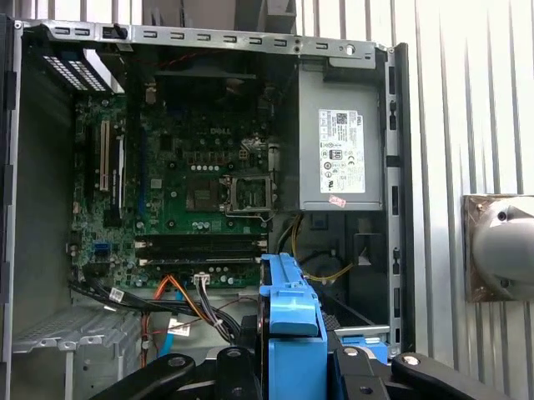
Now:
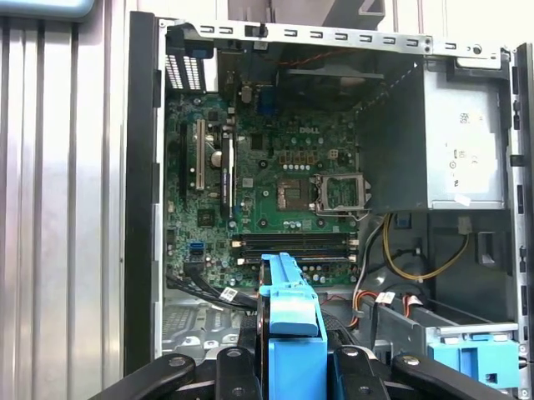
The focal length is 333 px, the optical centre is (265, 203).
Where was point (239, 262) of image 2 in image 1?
[141, 262]
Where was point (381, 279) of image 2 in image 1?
hidden
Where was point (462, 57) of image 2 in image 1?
[334, 56]
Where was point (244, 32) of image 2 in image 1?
[102, 34]
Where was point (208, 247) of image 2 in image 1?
[114, 247]
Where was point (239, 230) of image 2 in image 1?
[147, 231]
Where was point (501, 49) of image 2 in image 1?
[376, 49]
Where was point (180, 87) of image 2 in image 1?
[84, 88]
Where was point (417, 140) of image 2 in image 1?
[295, 140]
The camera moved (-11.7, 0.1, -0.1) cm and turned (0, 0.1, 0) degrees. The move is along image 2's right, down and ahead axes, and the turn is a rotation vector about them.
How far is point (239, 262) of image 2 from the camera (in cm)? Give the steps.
Match in image 1: (141, 262)
Lens distortion: small
With the camera's turn undone = (141, 262) rotated by (0, -0.1, 0) degrees = (140, 262)
Shift in x = 140 − 239 = -99 px
Pixels from centre = 140 − 265 = -125 px
Depth = (focal length × move right − pixels from centre × move ahead) / shift = (333 × (-11.7) − (-125) × (-0.1)) / (-99) = (-3896.1 − 12.5) / (-99) = -3908.6 / (-99) = 39.5 cm
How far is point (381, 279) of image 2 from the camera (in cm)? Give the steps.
Match in image 1: hidden, so can't triangulate
Estimated depth ≈ 44.2 cm
